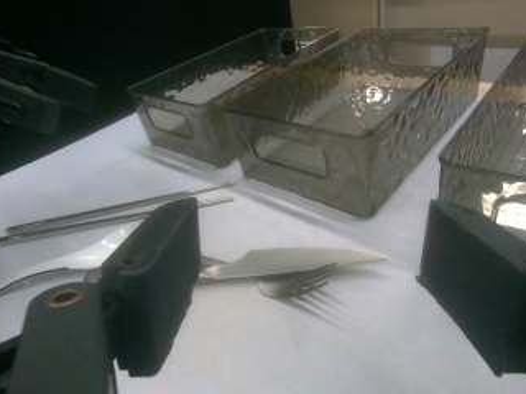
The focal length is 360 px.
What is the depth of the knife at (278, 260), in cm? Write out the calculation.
True span: about 12.9 cm
Edge pixels: (208, 267), (379, 252)
Apparent span = sqrt((379 - 208)^2 + (267 - 252)^2) = 172 px
Distance from the camera = focal length * true span / apparent span = 360 * 12.9 / 172 = 27.0 cm
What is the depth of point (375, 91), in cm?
48.5
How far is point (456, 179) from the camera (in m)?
0.203
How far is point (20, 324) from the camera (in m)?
0.266
